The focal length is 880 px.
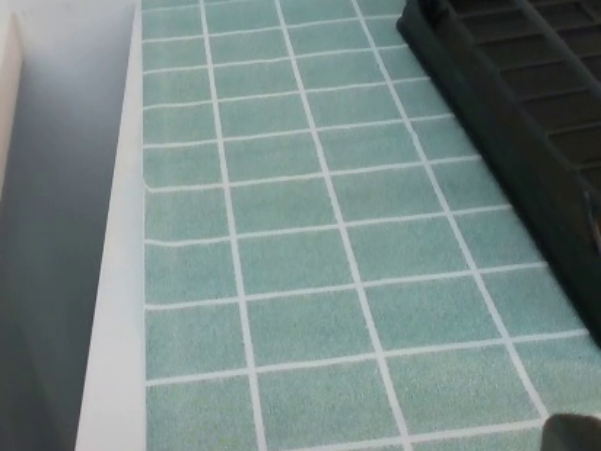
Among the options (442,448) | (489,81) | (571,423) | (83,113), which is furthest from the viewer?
(83,113)

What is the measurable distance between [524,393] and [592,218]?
83mm

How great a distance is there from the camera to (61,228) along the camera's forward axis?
0.767 metres

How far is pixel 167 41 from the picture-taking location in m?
0.594

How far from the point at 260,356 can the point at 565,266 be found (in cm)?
13.9

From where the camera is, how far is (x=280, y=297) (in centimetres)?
38.7

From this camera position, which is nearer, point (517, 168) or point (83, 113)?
point (517, 168)

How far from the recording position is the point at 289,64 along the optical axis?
56.3 cm

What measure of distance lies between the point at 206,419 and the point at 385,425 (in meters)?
0.067

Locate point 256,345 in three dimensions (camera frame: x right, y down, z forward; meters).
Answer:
(-0.018, 0.049, 0.363)

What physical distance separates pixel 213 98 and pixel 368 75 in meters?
0.097

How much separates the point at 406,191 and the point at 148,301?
146 millimetres

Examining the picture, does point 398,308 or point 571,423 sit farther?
point 398,308

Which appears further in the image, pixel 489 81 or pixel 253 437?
pixel 489 81

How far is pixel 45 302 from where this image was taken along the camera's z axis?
31.90 inches

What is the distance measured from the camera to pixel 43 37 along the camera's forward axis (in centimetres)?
67.3

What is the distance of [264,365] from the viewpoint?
0.354m

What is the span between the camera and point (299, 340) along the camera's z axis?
365mm

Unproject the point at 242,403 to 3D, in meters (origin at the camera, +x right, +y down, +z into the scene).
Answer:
(-0.022, 0.068, 0.338)

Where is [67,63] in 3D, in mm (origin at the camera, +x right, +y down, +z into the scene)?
(-180, -125, 685)

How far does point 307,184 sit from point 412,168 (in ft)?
0.186

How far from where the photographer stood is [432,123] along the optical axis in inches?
19.84

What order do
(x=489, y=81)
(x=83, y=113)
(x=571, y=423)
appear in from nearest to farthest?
(x=571, y=423), (x=489, y=81), (x=83, y=113)
